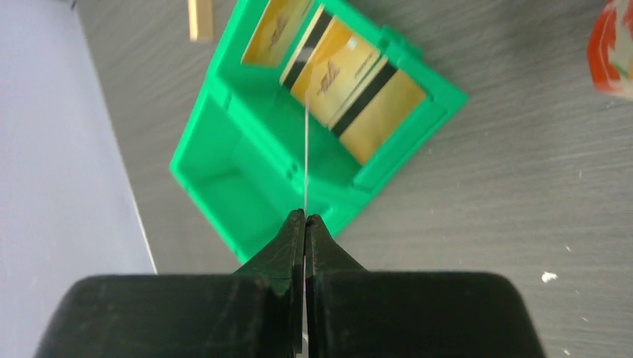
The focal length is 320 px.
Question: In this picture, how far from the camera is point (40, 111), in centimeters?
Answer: Around 53.7 centimeters.

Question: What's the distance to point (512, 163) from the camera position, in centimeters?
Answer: Around 24.4 centimeters.

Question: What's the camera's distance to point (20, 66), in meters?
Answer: Around 0.523 meters.

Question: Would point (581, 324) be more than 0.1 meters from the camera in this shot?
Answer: Yes.

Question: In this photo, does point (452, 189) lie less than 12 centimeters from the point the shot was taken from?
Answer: No.

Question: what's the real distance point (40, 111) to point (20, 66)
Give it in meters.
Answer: Around 0.075 meters.

